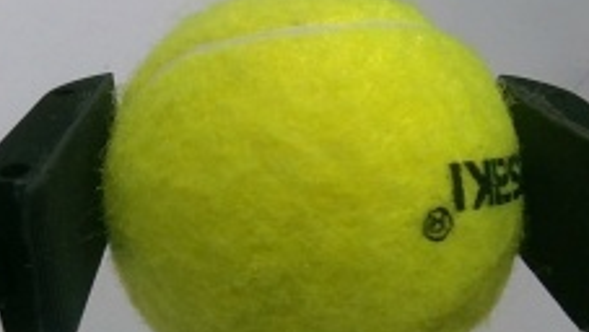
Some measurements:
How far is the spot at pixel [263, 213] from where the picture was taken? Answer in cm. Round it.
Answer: 8 cm
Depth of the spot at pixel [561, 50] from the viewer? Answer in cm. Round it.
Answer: 38 cm
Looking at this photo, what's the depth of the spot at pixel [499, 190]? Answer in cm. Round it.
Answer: 9 cm
